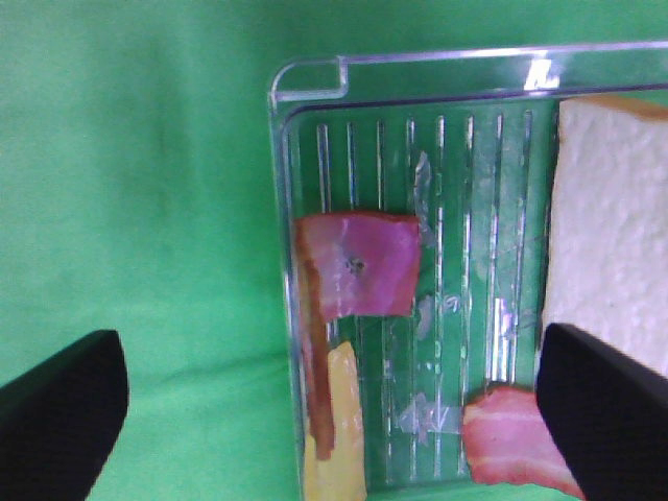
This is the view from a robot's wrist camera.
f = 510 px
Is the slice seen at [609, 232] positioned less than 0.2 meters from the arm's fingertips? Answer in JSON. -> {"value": true}
